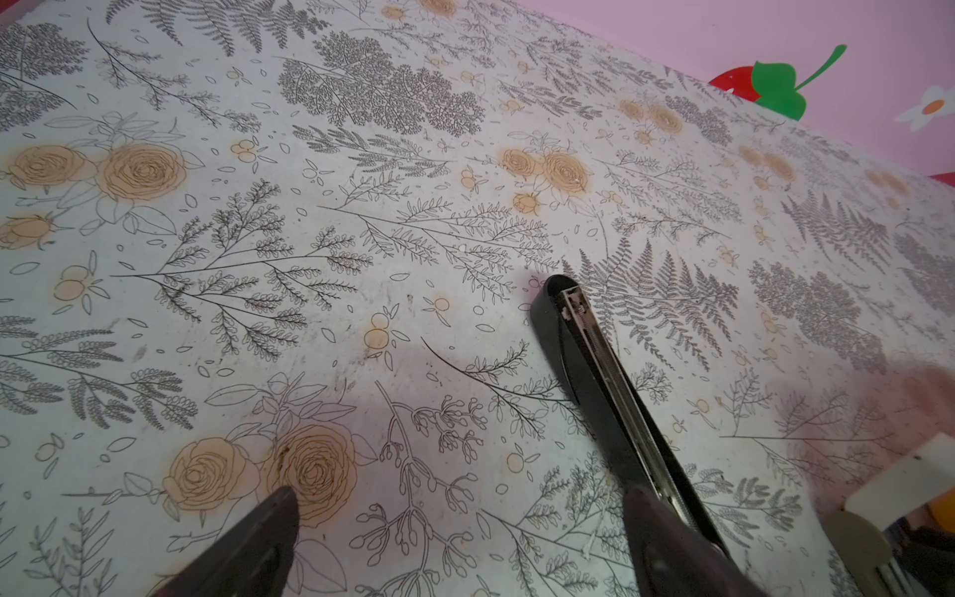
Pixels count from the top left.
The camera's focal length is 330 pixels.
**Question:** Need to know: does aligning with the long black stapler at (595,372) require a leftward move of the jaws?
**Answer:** nope

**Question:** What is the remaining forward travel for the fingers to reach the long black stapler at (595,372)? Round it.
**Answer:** approx. 8 cm

